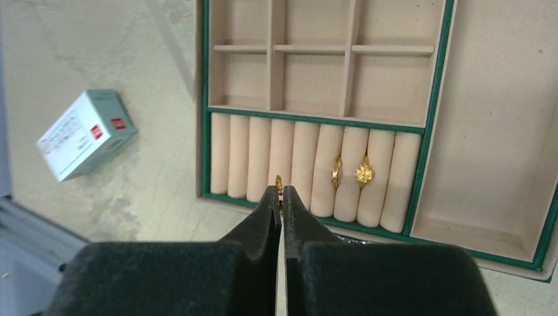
Give me the direct distance from the surface at 227,187 to the surface at 276,214. Answer: 12.2 cm
Estimate the camera's range to the surface at 150,255. Answer: 3.3 cm
Estimate how far from the lens the surface at 374,232 is. Answer: 18.0 cm
Tell me the distance from the viewpoint to the surface at 218,154. Answer: 21.2 cm
Which is the far one, the surface at 276,214 or the surface at 135,122? Answer: the surface at 135,122
Does the camera see the surface at 343,25 at a greater distance than the surface at 227,187? Answer: no
Distance, the surface at 374,232 to the surface at 150,255? Answer: 16.6 cm
how far is it the surface at 218,154 to the surface at 135,122 Answer: 15.4 cm
